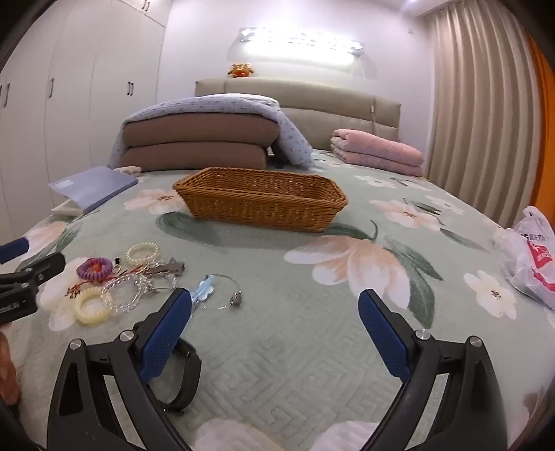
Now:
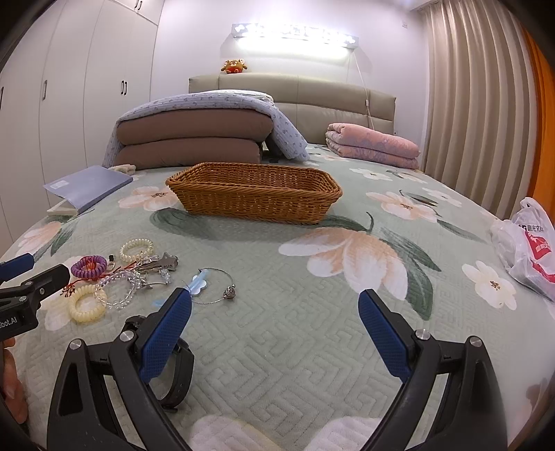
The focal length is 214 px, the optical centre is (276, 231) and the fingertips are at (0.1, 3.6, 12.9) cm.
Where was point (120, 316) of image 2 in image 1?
[126, 320]
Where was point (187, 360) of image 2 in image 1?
[195, 365]
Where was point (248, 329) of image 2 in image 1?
[254, 335]
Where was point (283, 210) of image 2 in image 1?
[289, 217]
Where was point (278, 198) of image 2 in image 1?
[284, 206]
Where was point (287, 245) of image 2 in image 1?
[292, 253]
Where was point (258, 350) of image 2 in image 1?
[264, 355]
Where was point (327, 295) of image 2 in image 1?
[331, 303]
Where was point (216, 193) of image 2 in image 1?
[223, 199]
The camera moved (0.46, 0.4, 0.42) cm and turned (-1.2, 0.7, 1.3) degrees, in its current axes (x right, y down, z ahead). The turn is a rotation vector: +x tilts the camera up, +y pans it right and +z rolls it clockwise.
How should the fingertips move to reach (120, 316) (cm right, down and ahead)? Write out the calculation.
Match in image 1: (126, 320)
Lens distortion: too large to triangulate
Depth by eye ≈ 15.5 cm
Right of the camera ≈ -15.3 cm
Down from the camera ≈ 8.4 cm
Offset = (right, down, depth) - fingertips = (-15.3, 8.4, 15.5) - (0.1, 3.6, 12.9) = (-15.4, 4.8, 2.6) cm
Between the fingers? no
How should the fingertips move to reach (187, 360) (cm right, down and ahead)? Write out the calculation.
Match in image 1: (195, 365)
Lens distortion: too large to triangulate
Depth by eye ≈ 12.7 cm
Right of the camera ≈ -6.6 cm
Down from the camera ≈ 9.6 cm
Offset = (right, down, depth) - fingertips = (-6.6, 9.6, 12.7) - (0.1, 3.6, 12.9) = (-6.7, 6.0, -0.2) cm
Between the fingers? no
